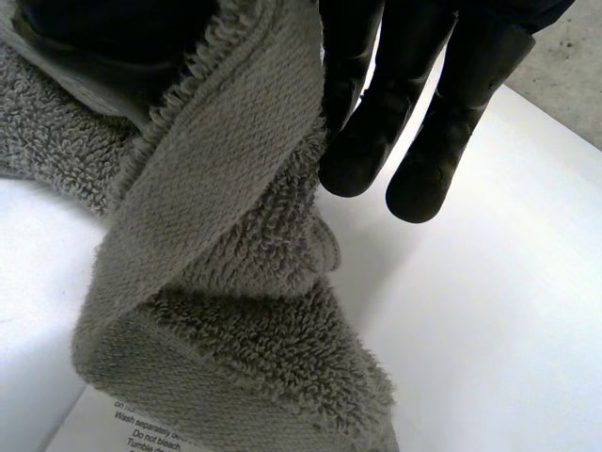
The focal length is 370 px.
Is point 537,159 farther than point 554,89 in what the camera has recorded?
No

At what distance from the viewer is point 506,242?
0.801 feet

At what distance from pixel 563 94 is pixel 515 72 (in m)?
0.070

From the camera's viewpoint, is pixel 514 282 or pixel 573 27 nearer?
pixel 514 282

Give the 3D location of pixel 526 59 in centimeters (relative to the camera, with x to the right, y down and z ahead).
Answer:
(32.0, -22.8, 51.3)

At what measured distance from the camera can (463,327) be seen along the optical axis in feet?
0.588

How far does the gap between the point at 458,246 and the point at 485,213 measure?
56mm

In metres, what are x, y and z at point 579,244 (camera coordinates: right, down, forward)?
(0.215, 0.016, 0.280)

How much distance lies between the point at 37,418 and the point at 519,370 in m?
0.192

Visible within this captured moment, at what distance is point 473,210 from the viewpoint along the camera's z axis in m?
0.258

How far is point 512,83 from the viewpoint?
533 millimetres

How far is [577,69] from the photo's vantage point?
482 mm

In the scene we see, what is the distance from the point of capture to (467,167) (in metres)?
0.301

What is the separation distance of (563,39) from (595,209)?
0.900ft

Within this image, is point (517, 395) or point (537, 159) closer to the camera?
point (517, 395)

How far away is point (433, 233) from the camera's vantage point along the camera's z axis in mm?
221

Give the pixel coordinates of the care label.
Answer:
(141, 424)

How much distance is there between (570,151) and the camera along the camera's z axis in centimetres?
43.8
